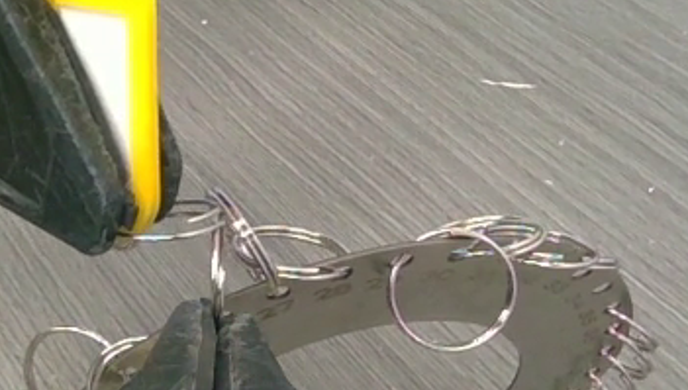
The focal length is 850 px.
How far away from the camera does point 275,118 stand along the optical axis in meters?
0.408

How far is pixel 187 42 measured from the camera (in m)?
0.441

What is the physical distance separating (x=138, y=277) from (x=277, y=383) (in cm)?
26.0

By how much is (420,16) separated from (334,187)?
121mm

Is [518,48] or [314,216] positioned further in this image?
[518,48]

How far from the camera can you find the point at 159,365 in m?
0.108

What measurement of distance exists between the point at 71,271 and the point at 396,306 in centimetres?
23.4

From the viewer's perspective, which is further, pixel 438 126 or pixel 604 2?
pixel 604 2

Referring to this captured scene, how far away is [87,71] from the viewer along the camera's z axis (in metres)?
0.126

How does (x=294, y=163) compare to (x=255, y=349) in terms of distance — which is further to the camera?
(x=294, y=163)

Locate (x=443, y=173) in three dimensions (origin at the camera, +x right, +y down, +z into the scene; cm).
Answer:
(4.3, -0.9, 38.8)

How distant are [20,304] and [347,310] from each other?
23.4 cm

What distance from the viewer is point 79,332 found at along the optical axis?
332 millimetres

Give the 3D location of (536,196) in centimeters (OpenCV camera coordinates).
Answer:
(8.1, 0.1, 38.0)

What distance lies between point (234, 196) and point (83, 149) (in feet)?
0.842

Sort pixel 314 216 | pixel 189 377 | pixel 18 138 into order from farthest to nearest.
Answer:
pixel 314 216
pixel 18 138
pixel 189 377

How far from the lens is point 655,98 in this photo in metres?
0.416

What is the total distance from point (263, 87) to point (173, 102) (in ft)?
0.148

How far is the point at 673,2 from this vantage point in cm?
45.8

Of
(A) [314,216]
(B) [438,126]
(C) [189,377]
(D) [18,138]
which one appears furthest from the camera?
(B) [438,126]

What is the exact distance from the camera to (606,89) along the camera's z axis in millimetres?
421

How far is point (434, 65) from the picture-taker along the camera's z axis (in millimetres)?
430

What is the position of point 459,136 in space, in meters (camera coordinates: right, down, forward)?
(0.051, -0.027, 0.402)
